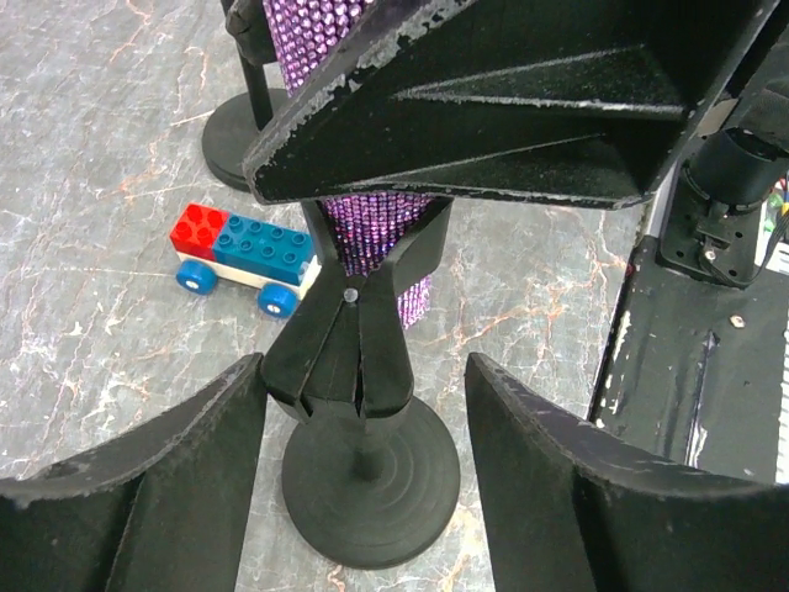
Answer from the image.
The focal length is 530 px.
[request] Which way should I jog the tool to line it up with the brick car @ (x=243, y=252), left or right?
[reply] left
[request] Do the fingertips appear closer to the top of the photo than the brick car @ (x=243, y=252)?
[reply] no
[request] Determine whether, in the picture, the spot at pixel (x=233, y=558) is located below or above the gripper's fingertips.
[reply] below
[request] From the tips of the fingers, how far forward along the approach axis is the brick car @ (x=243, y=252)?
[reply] 17.1cm
